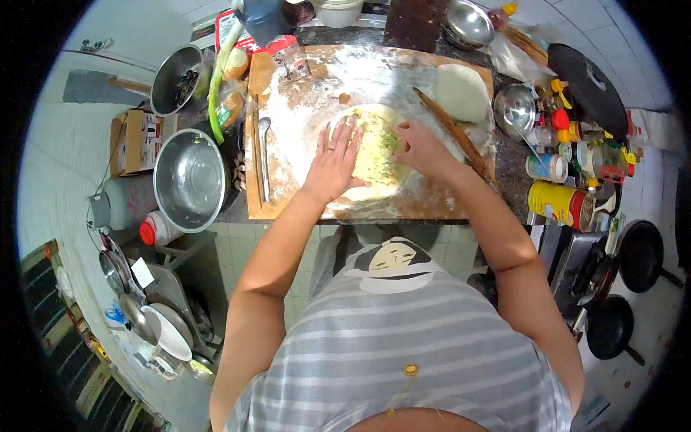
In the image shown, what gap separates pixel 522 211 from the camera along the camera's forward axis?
519 mm

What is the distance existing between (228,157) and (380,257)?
402 millimetres

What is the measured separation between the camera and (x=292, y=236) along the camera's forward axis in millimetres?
330

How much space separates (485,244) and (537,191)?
0.395 meters

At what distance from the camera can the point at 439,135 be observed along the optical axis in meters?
0.451

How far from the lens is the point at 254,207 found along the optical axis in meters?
0.454

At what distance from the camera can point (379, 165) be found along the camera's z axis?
1.347 feet

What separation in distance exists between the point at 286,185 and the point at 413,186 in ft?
0.878

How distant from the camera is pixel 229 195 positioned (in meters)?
0.465

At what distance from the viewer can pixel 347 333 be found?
0.183m

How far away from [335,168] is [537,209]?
1.922 feet

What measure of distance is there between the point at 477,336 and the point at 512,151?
545 mm

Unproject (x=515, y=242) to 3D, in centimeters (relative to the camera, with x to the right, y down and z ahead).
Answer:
(22.5, 3.6, 25.3)

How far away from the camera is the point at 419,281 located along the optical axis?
21.9 centimetres

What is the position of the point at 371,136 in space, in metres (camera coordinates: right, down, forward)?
(0.028, -0.149, 0.392)

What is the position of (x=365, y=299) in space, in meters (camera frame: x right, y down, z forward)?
(0.009, 0.082, 0.209)

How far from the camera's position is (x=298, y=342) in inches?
7.14
